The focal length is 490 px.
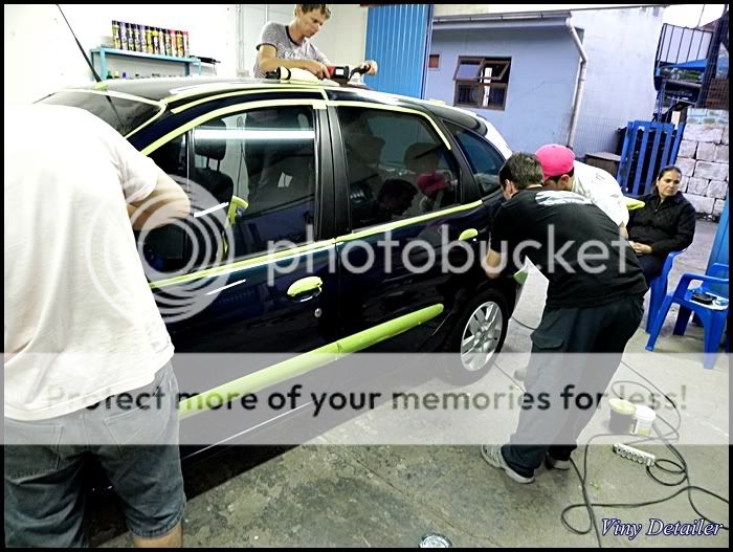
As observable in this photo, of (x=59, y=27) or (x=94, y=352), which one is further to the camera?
(x=59, y=27)

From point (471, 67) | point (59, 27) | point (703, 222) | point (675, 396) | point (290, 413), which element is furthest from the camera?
point (471, 67)

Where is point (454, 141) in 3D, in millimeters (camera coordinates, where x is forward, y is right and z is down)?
(2711, 486, -736)

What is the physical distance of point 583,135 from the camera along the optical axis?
437 inches

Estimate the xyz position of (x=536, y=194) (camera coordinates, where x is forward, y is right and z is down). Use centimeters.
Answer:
(212, 73, -35)

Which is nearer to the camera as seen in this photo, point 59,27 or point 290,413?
point 290,413

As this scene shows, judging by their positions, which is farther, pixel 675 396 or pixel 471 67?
pixel 471 67

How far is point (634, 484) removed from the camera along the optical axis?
7.70 feet

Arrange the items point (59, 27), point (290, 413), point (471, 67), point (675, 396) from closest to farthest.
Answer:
point (290, 413) → point (675, 396) → point (59, 27) → point (471, 67)

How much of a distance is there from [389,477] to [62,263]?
5.64ft

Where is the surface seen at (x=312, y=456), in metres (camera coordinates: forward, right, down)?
(2.34, -0.26, 0.85)

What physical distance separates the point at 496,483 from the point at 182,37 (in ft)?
16.9

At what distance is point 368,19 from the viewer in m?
6.33

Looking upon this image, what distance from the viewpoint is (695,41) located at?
46.6ft

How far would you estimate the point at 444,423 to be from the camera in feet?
8.77

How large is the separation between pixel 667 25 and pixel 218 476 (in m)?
15.6

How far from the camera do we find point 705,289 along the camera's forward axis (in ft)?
12.4

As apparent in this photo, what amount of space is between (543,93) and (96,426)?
463 inches

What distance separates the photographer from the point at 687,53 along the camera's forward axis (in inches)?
556

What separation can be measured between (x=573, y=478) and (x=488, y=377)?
2.91ft

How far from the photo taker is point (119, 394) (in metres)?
1.13

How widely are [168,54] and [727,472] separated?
5689 mm

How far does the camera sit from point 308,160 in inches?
80.4
